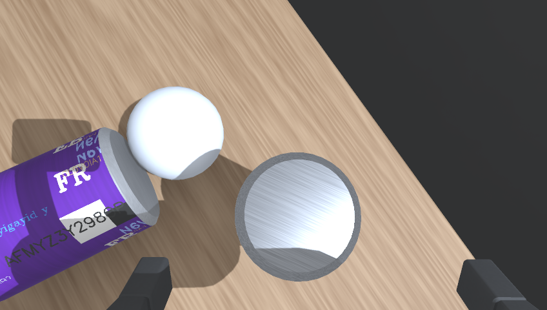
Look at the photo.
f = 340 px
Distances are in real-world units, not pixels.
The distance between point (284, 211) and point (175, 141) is 10 centimetres.
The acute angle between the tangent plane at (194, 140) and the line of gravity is 53 degrees.
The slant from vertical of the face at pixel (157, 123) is 81 degrees.
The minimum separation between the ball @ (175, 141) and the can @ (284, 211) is 4 centimetres.
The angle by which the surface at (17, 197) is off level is 9 degrees.
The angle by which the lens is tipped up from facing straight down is 13 degrees.
